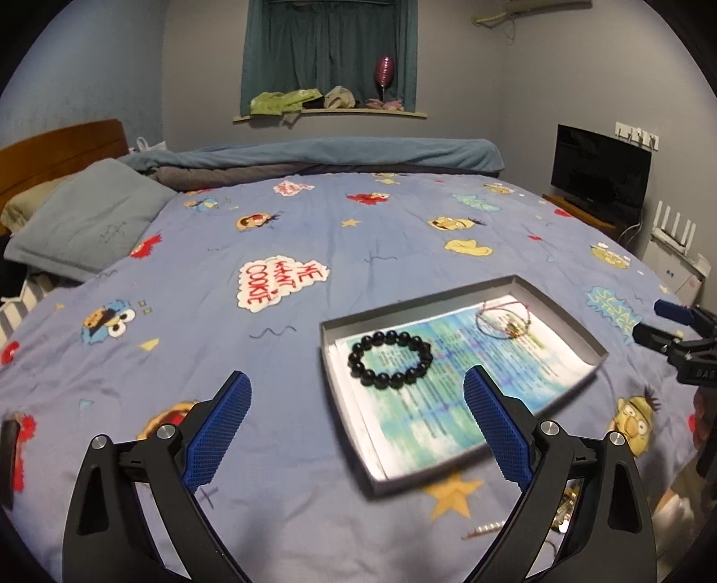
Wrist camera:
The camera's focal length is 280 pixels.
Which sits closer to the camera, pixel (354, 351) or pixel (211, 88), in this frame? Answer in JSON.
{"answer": "pixel (354, 351)"}

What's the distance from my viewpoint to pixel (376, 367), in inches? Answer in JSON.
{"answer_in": 11.3}

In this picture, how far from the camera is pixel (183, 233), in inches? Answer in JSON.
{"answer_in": 23.3}

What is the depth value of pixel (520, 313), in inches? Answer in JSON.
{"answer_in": 13.4}

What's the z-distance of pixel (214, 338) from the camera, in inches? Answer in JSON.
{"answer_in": 12.5}

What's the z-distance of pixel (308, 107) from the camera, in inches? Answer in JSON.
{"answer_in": 72.4}

